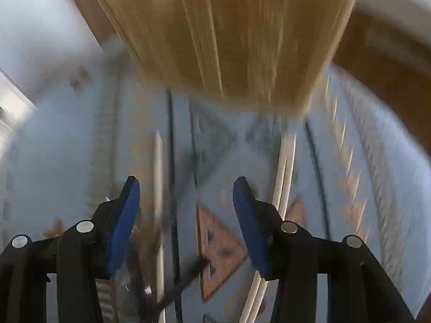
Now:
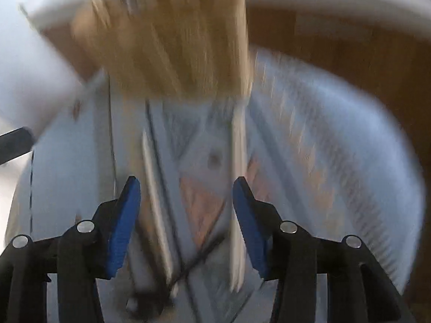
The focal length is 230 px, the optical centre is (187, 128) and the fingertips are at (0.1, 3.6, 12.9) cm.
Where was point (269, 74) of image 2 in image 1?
[333, 90]
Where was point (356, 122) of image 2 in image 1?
[412, 174]
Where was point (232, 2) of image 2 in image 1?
out of view
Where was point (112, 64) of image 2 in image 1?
[135, 31]
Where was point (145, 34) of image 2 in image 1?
out of view
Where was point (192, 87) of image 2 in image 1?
[242, 84]
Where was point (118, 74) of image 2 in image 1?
[141, 46]
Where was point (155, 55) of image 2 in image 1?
[199, 33]
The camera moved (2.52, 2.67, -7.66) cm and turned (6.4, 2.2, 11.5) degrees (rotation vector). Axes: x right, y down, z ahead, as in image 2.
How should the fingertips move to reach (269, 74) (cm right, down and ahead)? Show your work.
Match in image 1: (333, 90)
Lens distortion: too large to triangulate
Depth by eye ≈ 28.9 cm
Right of the camera ≈ 10.9 cm
Down from the camera ≈ -7.2 cm
Offset = (right, down, depth) - fingertips = (10.9, -7.2, 28.9) - (0.1, 3.6, 12.9) = (10.8, -10.8, 16.0) cm
Between the fingers? no
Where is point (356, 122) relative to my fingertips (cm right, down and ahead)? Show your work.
Match in image 1: (412, 174)
Lens distortion: too large to triangulate
Depth by eye ≈ 22.6 cm
Right of the camera ≈ 20.6 cm
Down from the camera ≈ -0.8 cm
Offset = (right, down, depth) - fingertips = (20.6, -0.8, 22.6) - (0.1, 3.6, 12.9) = (20.5, -4.4, 9.7) cm
Between the fingers? no
